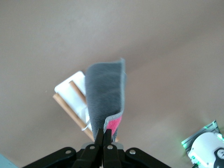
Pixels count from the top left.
lens-to-spot at column 182, row 90 distance - 55 cm.
direct distance the rack located at column 75, row 101–the spot at column 40, row 139 - 19 cm.
depth of the rack located at column 75, row 101 - 47 cm.
3D distance between the spot at column 128, row 8 and the spot at column 119, row 28 - 7 cm.
measured depth of the spot at column 189, row 5 - 46 cm.
less depth (the spot at column 119, row 28 vs the spot at column 171, row 89) - The spot at column 119, row 28.
viewer distance to the spot at column 128, row 8 - 42 cm.
depth reading for the spot at column 40, row 139 - 48 cm.
